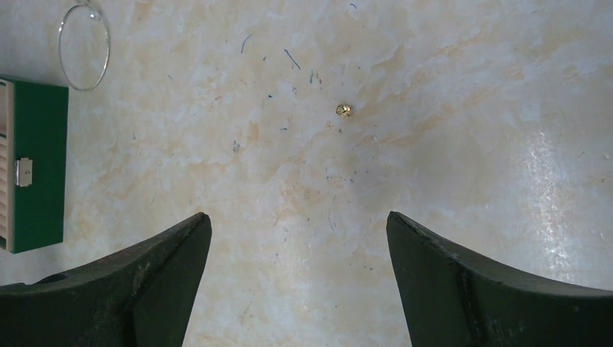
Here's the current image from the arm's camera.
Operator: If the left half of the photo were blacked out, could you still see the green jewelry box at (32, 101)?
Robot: no
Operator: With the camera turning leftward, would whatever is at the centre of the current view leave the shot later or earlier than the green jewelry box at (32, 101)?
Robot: earlier
